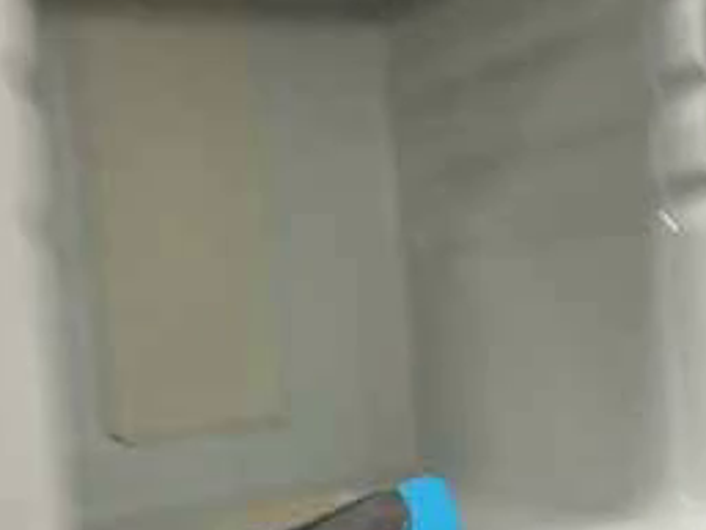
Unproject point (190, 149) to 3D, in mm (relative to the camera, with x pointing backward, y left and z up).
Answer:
(-669, 86, 61)

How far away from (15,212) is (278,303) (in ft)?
1.09

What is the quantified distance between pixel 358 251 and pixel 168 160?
0.370 feet

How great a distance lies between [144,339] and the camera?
26.17 inches

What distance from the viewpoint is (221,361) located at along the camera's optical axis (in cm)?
67.2

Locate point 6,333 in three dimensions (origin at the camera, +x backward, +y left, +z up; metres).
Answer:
(-0.352, 0.096, -0.019)

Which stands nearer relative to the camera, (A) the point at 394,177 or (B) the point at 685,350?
(B) the point at 685,350

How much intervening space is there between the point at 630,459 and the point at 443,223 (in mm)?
182

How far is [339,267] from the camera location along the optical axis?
68.7 cm

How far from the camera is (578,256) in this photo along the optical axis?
58.0 centimetres

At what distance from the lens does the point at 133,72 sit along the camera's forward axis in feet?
2.18

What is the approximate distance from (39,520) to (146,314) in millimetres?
317

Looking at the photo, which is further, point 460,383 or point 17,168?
point 460,383

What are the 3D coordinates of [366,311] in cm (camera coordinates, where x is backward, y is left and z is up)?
(-69.1, -0.8, -2.6)

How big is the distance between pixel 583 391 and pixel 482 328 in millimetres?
82

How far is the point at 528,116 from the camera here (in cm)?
61.1

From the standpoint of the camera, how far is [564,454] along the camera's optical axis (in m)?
0.58

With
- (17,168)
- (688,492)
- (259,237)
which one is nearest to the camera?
(17,168)

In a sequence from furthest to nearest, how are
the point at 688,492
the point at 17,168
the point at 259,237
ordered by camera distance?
the point at 259,237
the point at 688,492
the point at 17,168

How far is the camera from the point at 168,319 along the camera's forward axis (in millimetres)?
667

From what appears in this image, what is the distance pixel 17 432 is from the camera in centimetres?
35.1

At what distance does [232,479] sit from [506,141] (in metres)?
0.23

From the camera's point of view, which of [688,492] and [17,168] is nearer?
[17,168]
